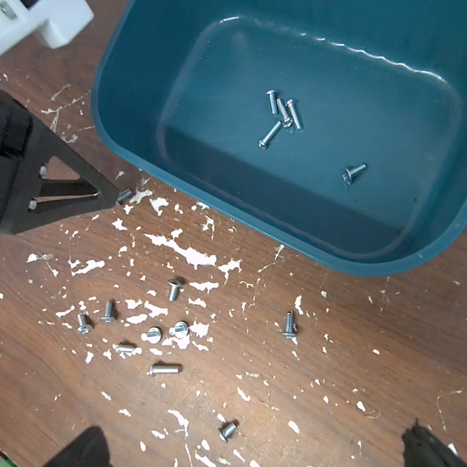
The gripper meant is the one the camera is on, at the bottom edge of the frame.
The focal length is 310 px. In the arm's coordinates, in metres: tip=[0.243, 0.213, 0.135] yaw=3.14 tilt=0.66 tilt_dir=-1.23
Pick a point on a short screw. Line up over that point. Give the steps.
Short screw: at (227, 431)
Where the gripper would land: (299, 377)
Gap right in the picture ~ -0.051 m
Gap up in the picture ~ -0.036 m
Picture right, in the arm's axes = (cos(yaw), sin(yaw)) = (cos(3.14), sin(3.14)) = (-1.000, 0.002)
Picture up, in the arm's axes = (-sin(yaw), cos(yaw)) = (-0.002, -1.000)
Move = gap right * picture right + gap up * picture up = -0.051 * (-1.000, 0.002) + (-0.036) * (-0.002, -1.000) = (0.051, 0.036) m
New position = tip + move = (0.243, 0.213) + (0.051, 0.036) = (0.294, 0.249) m
Distance to move = sqrt(0.051**2 + 0.036**2) = 0.062 m
Lined up to begin with (within 0.02 m)? 0.062 >= 0.02, so no
